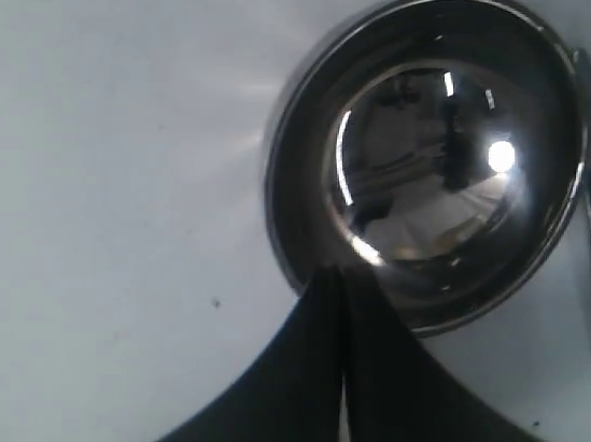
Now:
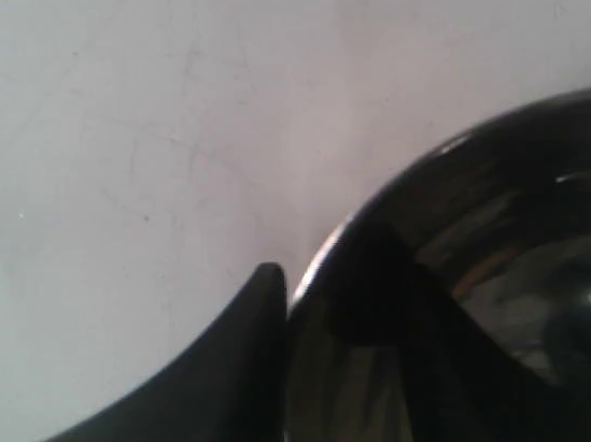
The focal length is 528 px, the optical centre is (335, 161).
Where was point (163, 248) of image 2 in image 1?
[108, 109]
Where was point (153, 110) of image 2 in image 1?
[97, 17]
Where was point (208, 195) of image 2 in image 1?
[136, 74]
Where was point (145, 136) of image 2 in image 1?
[93, 33]
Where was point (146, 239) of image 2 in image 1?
[97, 102]
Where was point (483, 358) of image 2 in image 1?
on the gripper
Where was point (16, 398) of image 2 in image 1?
[15, 206]
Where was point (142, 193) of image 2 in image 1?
[92, 71]
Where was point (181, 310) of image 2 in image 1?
[122, 151]
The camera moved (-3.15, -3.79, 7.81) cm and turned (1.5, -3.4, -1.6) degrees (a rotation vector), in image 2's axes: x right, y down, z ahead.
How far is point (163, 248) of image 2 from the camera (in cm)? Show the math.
Match in image 1: (108, 109)
Lens distortion: small
With the camera's turn undone = (108, 109) rotated by (-1.5, 3.4, 1.6) degrees = (146, 118)
Shift in y = 118 − 248 = -130 px
Pixels from centre = 118 − 161 = -43 px
Depth = (focal length × move down − pixels from centre × move ahead) ÷ shift = (528 × (-3.79) − (-43) × 7.81) ÷ (-130) = (-2001.12 − (-335.83)) ÷ (-130) = -1665.29 ÷ (-130) = 12.8 cm
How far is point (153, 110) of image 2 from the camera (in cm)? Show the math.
Match in image 1: (97, 17)
Lens distortion: small
With the camera's turn undone = (97, 17) rotated by (-1.5, 3.4, 1.6) degrees = (139, 29)
Shift in y = 29 − 110 = -81 px
Pixels from centre = 29 − 161 = -132 px
Depth = (focal length × move down − pixels from centre × move ahead) ÷ shift = (528 × (-3.79) − (-132) × 7.81) ÷ (-81) = (-2001.12 − (-1030.92)) ÷ (-81) = -970.2 ÷ (-81) = 12.0 cm
